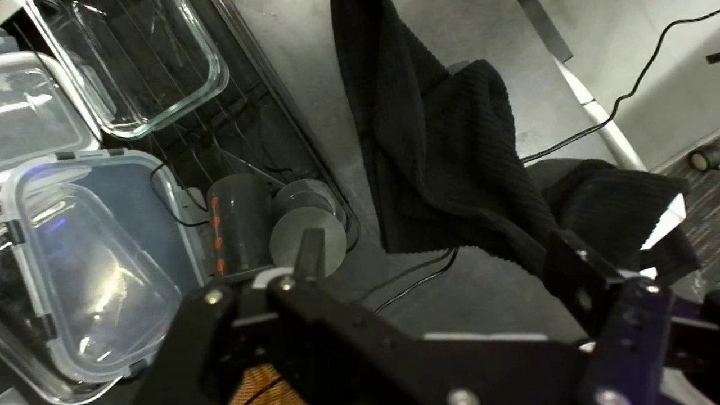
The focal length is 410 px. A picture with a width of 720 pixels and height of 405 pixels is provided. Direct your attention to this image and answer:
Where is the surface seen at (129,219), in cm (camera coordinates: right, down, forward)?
(-23.1, 1.6, 41.3)

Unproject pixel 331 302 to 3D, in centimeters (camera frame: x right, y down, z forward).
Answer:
(-0.7, 2.4, 10.0)

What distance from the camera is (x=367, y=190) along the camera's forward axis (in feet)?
1.63

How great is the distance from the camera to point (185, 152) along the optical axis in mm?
453

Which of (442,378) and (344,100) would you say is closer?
(442,378)

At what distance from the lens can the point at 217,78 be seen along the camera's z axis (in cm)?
38.1

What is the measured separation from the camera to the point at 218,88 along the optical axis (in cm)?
40.3

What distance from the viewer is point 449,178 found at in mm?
427

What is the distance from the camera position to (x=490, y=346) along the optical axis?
94 mm

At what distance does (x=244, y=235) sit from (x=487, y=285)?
12.00 inches

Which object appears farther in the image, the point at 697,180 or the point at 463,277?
the point at 697,180

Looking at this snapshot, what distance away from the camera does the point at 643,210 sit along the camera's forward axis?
0.41 m

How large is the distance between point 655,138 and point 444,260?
1252 mm

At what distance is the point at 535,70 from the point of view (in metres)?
0.46

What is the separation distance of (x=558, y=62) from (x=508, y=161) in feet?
0.61

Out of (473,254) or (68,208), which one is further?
(473,254)

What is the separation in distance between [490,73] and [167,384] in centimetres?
41.4
